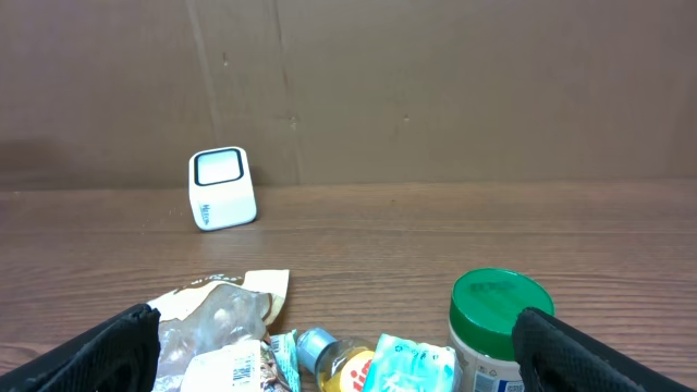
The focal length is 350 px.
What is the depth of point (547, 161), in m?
0.583
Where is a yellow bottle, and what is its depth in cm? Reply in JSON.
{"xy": [338, 359], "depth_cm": 25.7}
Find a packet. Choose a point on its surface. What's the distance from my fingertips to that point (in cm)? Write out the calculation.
Where the fingertips would meet: pixel (344, 323), depth ≈ 9.5 cm
Packet: pixel (415, 366), depth ≈ 21.0 cm
Forward = object depth - fingertip depth = 21.0 - 9.5 = 11.5 cm
Right of the fingertips ≈ 4.2 cm
Down from the fingertips ≈ 6.8 cm
Total distance = √(forward² + right² + down²) = √(11.5² + 4.2² + 6.8²) = 14.0 cm
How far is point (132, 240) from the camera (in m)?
0.518
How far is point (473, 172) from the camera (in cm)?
60.7
